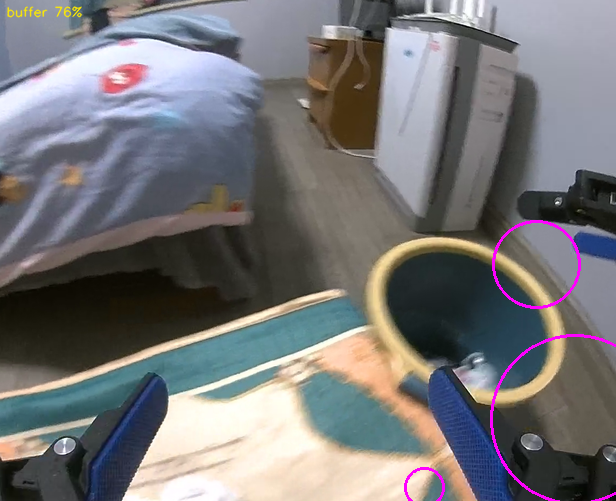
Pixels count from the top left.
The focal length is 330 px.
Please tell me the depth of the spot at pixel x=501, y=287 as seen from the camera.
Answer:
0.430 metres
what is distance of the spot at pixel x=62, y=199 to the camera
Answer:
0.405 metres
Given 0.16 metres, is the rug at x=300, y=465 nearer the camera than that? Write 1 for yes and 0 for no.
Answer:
0
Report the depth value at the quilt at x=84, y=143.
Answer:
0.386 metres
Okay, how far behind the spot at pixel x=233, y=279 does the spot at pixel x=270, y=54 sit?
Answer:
1.976 metres
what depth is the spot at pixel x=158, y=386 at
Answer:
0.098 metres
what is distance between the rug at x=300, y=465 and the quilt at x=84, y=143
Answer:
0.494 metres
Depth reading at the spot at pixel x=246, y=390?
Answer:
0.300 metres
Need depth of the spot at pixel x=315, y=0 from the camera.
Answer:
2.307 metres
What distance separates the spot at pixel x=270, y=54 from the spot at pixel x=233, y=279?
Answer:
2.686 metres
